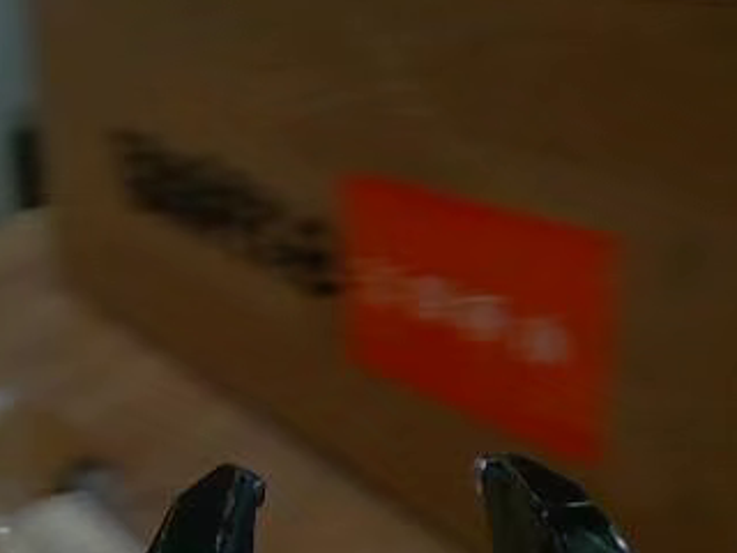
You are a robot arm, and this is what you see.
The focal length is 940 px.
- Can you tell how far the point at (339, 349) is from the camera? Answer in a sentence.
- The depth is 323 mm.
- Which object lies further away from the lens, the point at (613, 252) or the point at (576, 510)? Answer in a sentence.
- That would be the point at (613, 252).
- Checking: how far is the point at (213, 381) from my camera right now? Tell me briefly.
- Around 393 mm.
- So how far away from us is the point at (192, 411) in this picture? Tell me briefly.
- Roughly 388 mm from the viewpoint.
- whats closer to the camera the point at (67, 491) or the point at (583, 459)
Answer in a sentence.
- That's the point at (583, 459).
